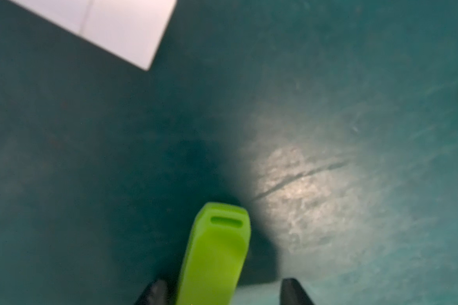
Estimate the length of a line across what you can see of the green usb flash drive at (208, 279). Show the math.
True size ≈ 1.8 cm
Edge pixels: (180, 272), (235, 286)
Apparent size = √((235 − 180)² + (286 − 272)²) = 57 px
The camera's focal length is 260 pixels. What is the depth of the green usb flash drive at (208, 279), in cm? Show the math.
Distance = focal length × true size ÷ apparent size = 260 × 1.8 ÷ 57 = 8.2 cm
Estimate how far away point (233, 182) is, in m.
0.09
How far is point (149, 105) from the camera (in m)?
0.07
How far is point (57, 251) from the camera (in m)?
0.08
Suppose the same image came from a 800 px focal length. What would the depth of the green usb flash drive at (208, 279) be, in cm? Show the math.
Distance = focal length × true size ÷ apparent size = 800 × 1.8 ÷ 57 = 25.3 cm
